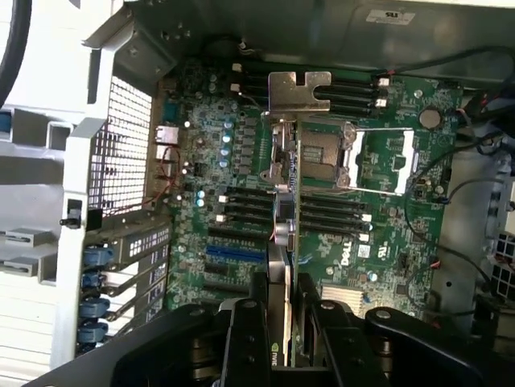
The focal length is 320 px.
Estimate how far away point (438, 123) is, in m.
0.315
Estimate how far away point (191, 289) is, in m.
0.358
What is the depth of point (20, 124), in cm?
34.8
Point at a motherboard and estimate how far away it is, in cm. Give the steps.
Location: (360, 253)
Edge pixels: (156, 182), (444, 194)
Apparent size = √((444 - 156)² + (194 - 182)²) = 288 px
True size ≈ 30.0 cm
Distance from the camera = focal length × true size / apparent size = 320 × 30.0 / 288 = 33.3 cm
